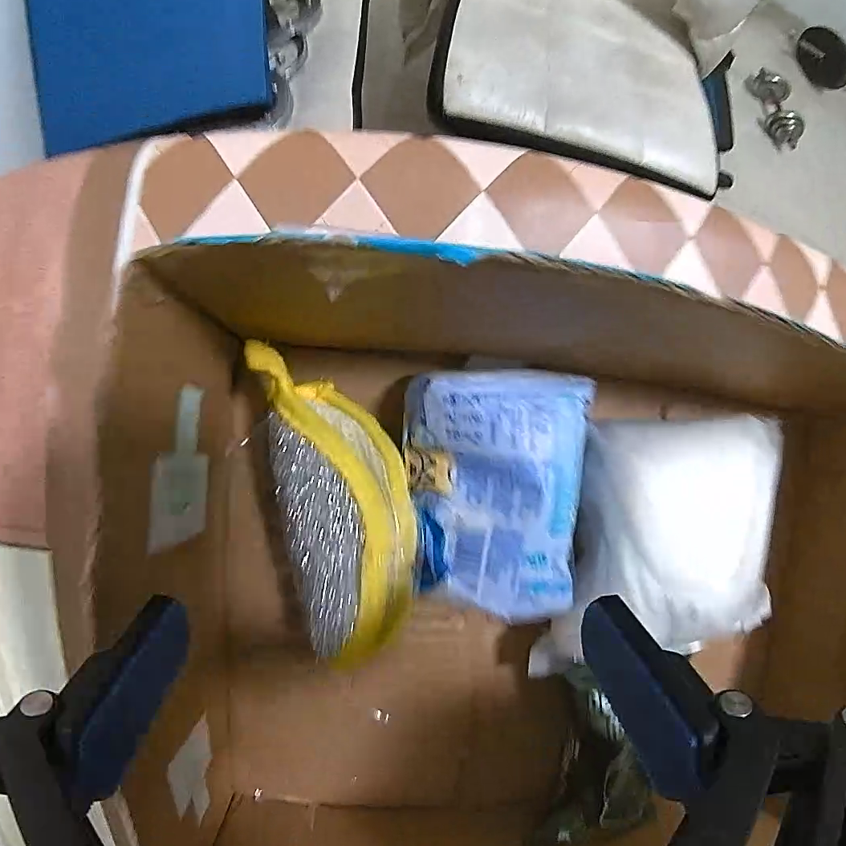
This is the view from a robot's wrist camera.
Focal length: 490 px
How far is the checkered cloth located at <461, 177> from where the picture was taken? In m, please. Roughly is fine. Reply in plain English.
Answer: Measured from the camera, the checkered cloth located at <461, 177> is 0.22 m away.
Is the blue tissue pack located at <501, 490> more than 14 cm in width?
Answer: no
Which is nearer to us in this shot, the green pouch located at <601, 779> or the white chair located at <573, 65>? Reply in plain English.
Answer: The nearer to the camera, of the green pouch located at <601, 779> and the white chair located at <573, 65>, is the green pouch.
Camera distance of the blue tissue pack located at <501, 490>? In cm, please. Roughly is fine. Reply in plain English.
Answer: Seen from the camera, the blue tissue pack located at <501, 490> lies at a depth of 17 cm.
